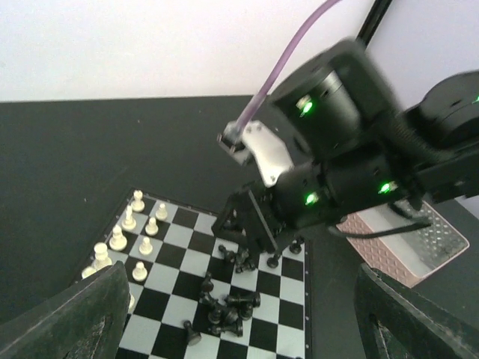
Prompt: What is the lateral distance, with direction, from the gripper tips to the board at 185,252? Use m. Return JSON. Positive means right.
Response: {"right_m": -0.074}

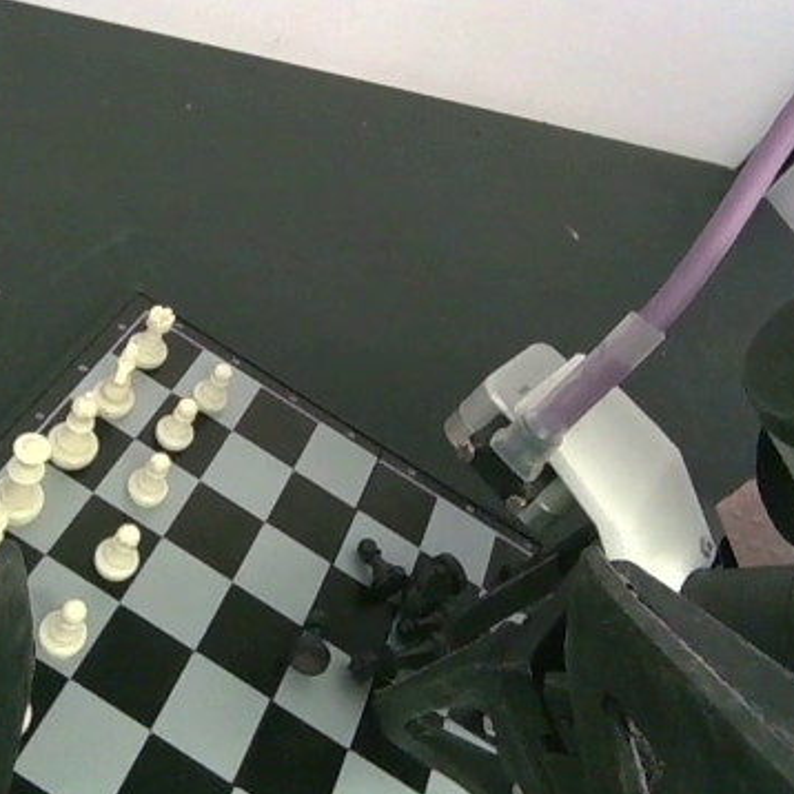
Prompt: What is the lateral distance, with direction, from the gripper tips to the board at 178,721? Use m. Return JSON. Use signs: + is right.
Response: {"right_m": -0.042}

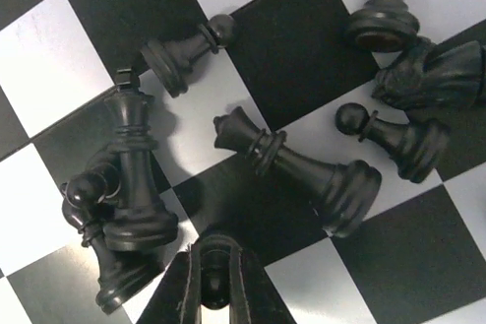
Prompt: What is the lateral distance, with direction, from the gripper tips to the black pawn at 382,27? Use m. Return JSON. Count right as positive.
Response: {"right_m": 0.036}

